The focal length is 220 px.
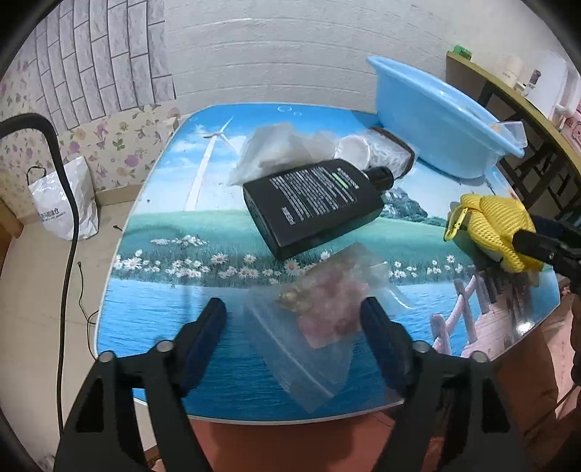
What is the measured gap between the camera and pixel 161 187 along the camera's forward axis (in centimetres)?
17.5

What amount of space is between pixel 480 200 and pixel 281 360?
21.1 cm

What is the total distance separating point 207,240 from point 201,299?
0.142ft

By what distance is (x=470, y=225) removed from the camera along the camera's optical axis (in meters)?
0.146

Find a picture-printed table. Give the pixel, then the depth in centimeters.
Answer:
[153, 291], 12.4 centimeters

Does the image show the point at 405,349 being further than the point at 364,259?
No

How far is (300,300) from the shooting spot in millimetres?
129

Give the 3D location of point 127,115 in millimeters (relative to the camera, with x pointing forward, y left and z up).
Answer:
(515, 564, 436)

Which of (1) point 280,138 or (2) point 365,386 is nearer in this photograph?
(2) point 365,386

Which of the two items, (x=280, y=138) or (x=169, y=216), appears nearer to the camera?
(x=280, y=138)

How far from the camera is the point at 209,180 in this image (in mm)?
181

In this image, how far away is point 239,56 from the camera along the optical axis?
45.5 cm

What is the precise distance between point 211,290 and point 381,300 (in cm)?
10.8

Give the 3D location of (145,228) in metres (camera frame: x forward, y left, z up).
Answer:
(0.149, 0.115, 0.011)

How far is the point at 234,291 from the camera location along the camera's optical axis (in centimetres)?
13.0

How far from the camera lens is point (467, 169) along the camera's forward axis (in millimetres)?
198

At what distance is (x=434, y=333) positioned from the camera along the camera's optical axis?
0.394 feet

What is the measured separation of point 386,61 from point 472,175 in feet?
0.726
